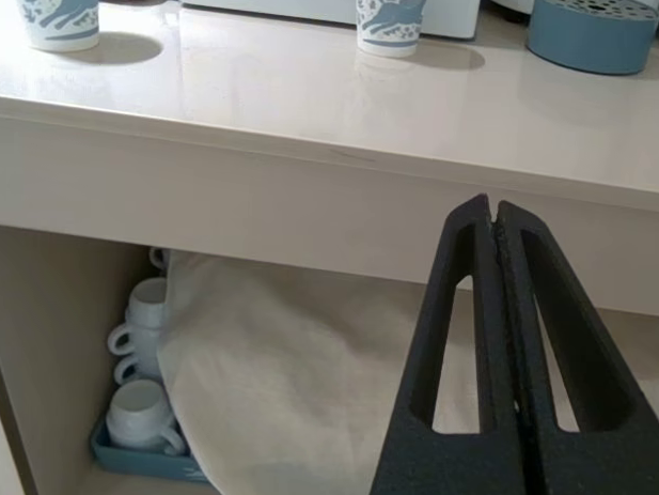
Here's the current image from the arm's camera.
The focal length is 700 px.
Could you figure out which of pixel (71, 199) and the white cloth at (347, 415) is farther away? white cloth at (347, 415)
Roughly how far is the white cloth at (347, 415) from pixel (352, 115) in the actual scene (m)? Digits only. 0.367
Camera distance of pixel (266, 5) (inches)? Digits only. 26.2
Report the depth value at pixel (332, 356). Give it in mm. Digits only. 760
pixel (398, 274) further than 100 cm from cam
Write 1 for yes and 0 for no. 0
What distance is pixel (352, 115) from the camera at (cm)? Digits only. 49.8
